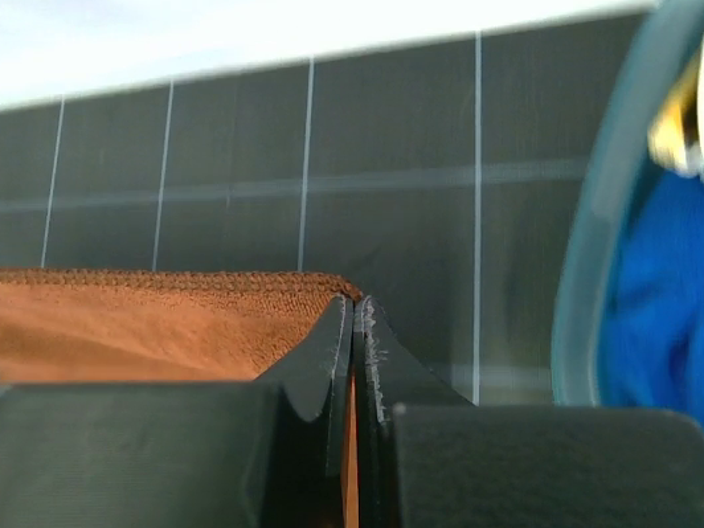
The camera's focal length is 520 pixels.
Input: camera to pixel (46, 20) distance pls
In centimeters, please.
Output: Approx. 33.4 cm
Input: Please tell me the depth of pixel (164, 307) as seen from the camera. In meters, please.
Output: Approx. 0.192 m
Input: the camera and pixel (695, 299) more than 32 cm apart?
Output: No
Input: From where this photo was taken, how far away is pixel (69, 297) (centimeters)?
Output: Approx. 20.5 cm
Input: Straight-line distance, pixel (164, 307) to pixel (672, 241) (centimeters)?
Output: Approx. 20.1 cm
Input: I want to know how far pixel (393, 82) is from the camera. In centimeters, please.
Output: Approx. 30.5 cm
